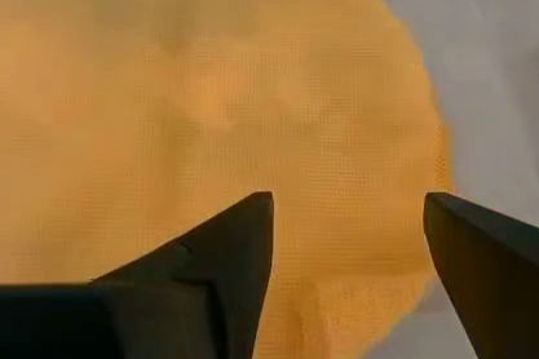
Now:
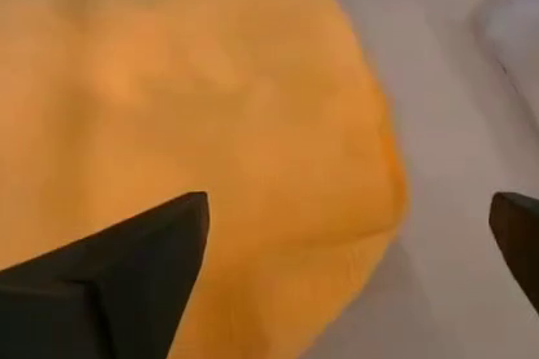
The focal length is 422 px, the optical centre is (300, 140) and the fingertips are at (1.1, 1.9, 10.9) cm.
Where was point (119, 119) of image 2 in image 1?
[208, 138]
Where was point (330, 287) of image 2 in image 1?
[380, 310]
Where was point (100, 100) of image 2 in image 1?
[192, 119]
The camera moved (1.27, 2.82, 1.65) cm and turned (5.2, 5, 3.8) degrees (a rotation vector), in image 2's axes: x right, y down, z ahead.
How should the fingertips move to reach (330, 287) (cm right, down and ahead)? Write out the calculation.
Match in image 1: (380, 310)
Lens distortion: small
With the camera's turn undone = (380, 310) rotated by (-5.2, -5, -3.8) degrees = (357, 349)
Shift in y = 349 - 287 = 62 px
Pixels from centre = 349 - 140 = 209 px
Depth = (focal length × move down - pixels from centre × move ahead) / shift = (422 × 2.82 - 209 × 1.65) / 62 = (1190.04 - 344.85) / 62 = 845.19 / 62 = 13.6 cm
Right of the camera = (x - centre x) × depth / focal length = (330 - 300) × 13.6 / 422 = 1.0 cm
Down from the camera = (y - centre y) × depth / focal length = (287 - 140) × 13.6 / 422 = 4.7 cm
Offset = (right, down, depth) - fingertips = (1.0, 4.7, 13.6) - (1.1, 1.9, 10.9) = (-0.1, 2.8, 2.7) cm
Between the fingers? no
